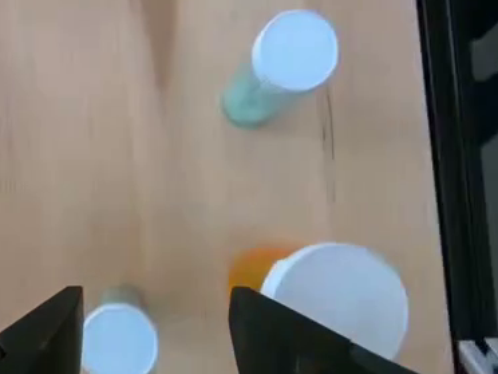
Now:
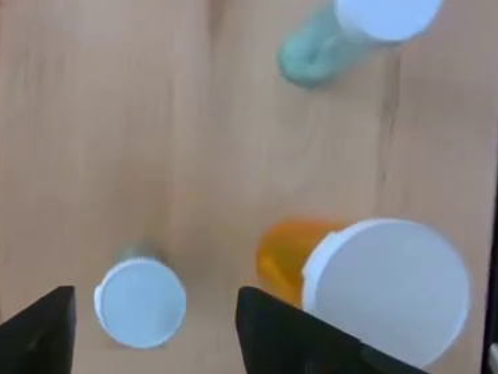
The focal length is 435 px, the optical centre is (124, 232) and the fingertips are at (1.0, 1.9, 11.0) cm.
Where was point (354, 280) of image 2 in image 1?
[303, 301]
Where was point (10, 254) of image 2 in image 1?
out of view
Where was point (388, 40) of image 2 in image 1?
[304, 90]
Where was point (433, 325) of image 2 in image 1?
[379, 336]
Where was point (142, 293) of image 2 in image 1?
[118, 336]
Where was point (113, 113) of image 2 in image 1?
[79, 170]
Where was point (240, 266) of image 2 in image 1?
[211, 297]
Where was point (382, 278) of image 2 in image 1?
[327, 296]
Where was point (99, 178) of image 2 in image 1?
[73, 232]
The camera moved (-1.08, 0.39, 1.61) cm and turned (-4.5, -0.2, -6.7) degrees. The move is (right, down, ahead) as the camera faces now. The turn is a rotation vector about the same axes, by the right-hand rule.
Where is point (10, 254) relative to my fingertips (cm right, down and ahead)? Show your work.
In image 1: out of view, so can't triangulate
Depth ~ 19.0 cm
Right of the camera = (x - centre x) * depth / focal length = (10 - 124) * 19.0 / 435 = -5.0 cm
Down from the camera = (y - centre y) * depth / focal length = (254 - 232) * 19.0 / 435 = 1.0 cm
From the fingertips = (right, down, depth) - fingertips = (-5.0, 1.0, 19.0) - (1.0, 1.9, 11.0) = (-6.0, -0.9, 8.0) cm
Between the fingers? no
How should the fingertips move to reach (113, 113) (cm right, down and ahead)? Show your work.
In image 1: (79, 170)
Lens distortion: small
With the camera's turn undone = (79, 170) rotated by (4.5, 0.2, 6.7) degrees = (90, 130)
Disparity in x = 90 - 113 = -23 px
Pixels from centre = 90 - 124 = -34 px
Depth = (focal length * move right - pixels from centre * move ahead) / disparity = (435 * (-1.08) - (-34) * 1.61) / (-23) = (-469.8 - (-54.74)) / (-23) = -415.06 / (-23) = 18.0 cm
Right of the camera = (x - centre x) * depth / focal length = (113 - 124) * 18.0 / 435 = -0.5 cm
Down from the camera = (y - centre y) * depth / focal length = (113 - 232) * 18.0 / 435 = -4.9 cm
From the fingertips = (right, down, depth) - fingertips = (-0.5, -4.9, 18.0) - (1.0, 1.9, 11.0) = (-1.5, -6.8, 7.0) cm
Between the fingers? no
